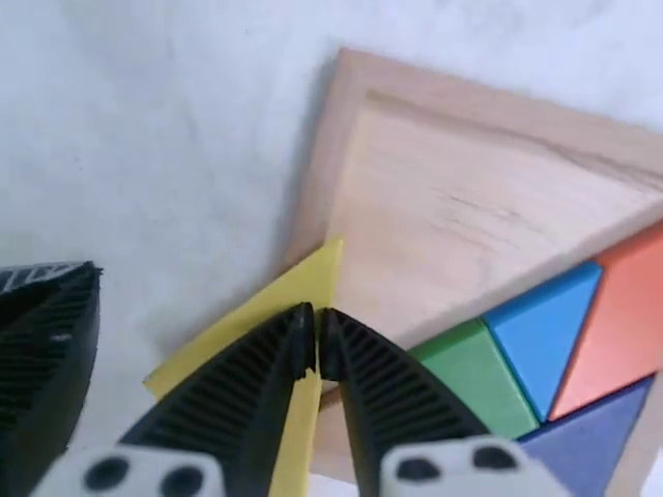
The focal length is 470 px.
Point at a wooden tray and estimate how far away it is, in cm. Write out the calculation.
Pixel: (463, 191)
Edge pixels: (305, 178), (589, 255)
Span in the image = √((589 - 305)² + (255 - 178)²) = 294 px
Real span ≈ 8.4 cm
Distance = focal length × real span / span in the image = 470 × 8.4 / 294 = 13.4 cm
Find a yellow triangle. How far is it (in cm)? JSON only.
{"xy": [309, 282], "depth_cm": 12.8}
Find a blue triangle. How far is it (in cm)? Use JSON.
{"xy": [535, 328], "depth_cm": 13.1}
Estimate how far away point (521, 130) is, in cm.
12.4
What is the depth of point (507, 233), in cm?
13.4
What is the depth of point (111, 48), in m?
0.126
